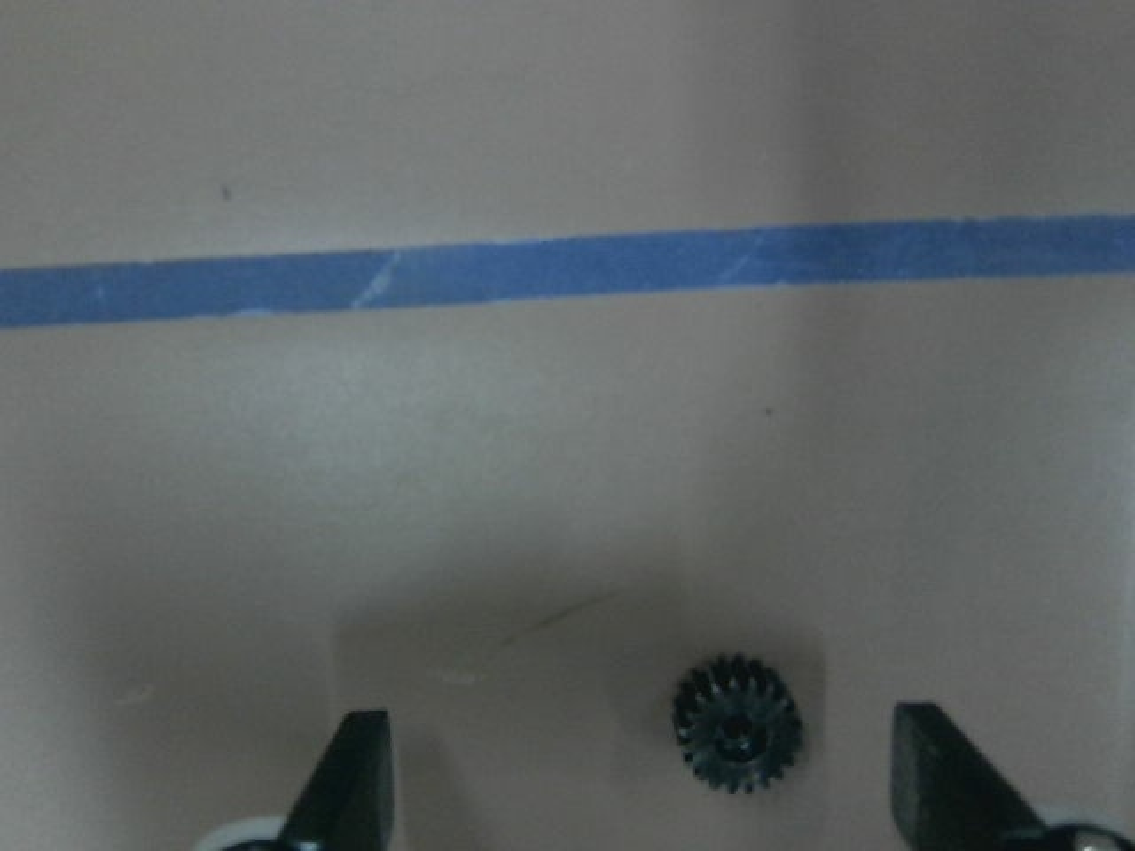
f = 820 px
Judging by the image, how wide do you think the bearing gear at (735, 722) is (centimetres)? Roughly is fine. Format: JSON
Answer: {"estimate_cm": 2}
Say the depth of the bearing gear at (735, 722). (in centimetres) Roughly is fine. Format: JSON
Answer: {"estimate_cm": 15}
